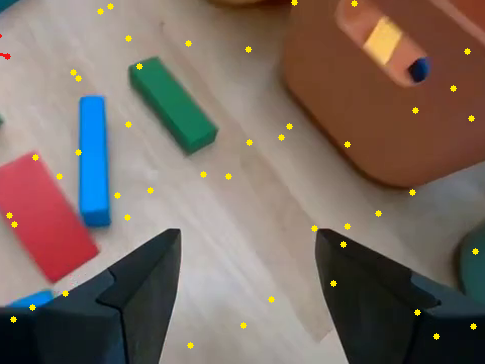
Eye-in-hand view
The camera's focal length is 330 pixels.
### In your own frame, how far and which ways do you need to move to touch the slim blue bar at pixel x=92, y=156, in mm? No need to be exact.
left 80 mm; up 6 mm; forward 78 mm

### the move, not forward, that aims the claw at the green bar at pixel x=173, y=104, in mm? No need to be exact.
left 40 mm; up 27 mm

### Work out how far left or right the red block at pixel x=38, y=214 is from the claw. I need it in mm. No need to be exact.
left 103 mm

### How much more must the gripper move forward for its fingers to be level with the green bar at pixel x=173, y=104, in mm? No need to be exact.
about 127 mm

